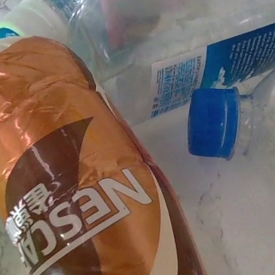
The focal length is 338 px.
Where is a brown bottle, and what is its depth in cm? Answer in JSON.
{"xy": [91, 240], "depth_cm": 8.7}
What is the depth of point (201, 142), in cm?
14.6
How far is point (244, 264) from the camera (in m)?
0.14
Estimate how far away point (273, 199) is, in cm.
16.0
